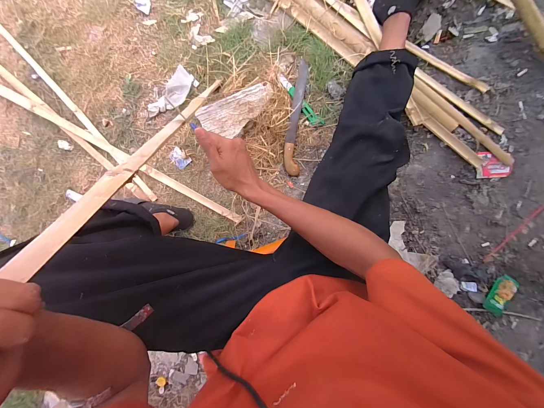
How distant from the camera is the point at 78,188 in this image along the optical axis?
74.8cm

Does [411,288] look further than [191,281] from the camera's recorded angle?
No

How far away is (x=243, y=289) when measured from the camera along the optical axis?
1.301 feet

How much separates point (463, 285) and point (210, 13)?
1133mm

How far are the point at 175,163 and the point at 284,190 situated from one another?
346 mm

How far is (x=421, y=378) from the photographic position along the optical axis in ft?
0.609

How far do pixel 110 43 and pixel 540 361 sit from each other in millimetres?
1653

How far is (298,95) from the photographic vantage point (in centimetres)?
69.0

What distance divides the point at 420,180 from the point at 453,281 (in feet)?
1.096

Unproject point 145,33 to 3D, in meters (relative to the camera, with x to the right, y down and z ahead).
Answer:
(-0.382, -0.518, 0.716)

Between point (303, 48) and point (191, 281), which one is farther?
point (303, 48)

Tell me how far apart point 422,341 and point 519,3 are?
3.041 feet

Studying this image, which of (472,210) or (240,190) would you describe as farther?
(472,210)

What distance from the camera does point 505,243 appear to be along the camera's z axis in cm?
71.0

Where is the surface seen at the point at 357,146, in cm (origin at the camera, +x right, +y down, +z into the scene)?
(18.7, -12.5, 51.6)

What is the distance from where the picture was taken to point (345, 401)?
199 mm

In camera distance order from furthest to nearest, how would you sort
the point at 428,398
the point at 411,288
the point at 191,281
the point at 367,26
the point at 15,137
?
the point at 15,137, the point at 367,26, the point at 191,281, the point at 411,288, the point at 428,398

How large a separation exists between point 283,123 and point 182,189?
367 mm

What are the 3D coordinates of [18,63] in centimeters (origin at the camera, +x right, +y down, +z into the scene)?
(-77.2, -42.9, 71.9)

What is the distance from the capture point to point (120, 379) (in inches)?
10.35

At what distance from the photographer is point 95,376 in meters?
0.229

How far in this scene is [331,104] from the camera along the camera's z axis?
0.695 m

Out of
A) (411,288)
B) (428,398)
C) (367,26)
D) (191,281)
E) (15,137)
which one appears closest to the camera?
(428,398)
